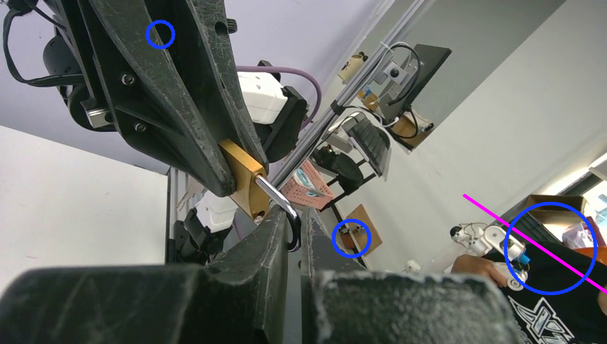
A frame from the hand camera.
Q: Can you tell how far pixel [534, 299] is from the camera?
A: 92.6 cm
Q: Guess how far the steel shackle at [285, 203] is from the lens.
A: 14.5 cm
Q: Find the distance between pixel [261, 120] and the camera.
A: 40.8 cm
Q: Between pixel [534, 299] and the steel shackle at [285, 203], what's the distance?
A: 110.6 cm
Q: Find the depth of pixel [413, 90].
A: 71.8 cm
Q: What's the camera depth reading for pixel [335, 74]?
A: 89.7 cm
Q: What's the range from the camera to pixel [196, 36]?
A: 15.5 cm
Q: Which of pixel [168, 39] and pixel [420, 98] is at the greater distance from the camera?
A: pixel [420, 98]
